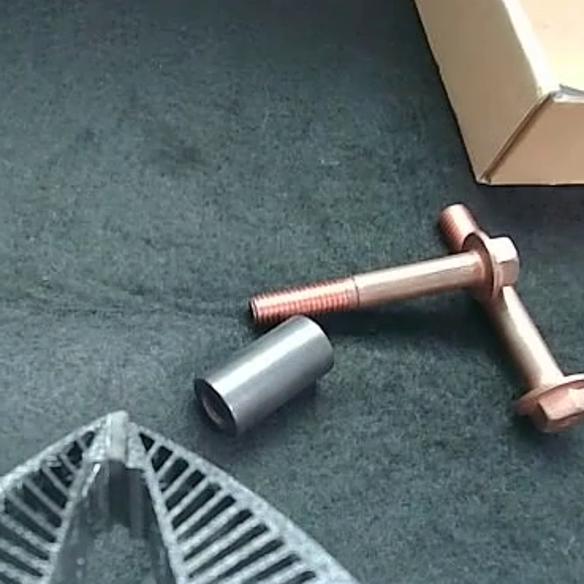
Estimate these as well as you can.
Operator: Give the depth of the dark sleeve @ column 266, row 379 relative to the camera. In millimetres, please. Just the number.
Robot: 176
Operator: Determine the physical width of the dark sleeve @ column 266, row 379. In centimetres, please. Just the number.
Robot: 1.7
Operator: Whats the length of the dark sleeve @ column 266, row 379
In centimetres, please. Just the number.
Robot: 3.7
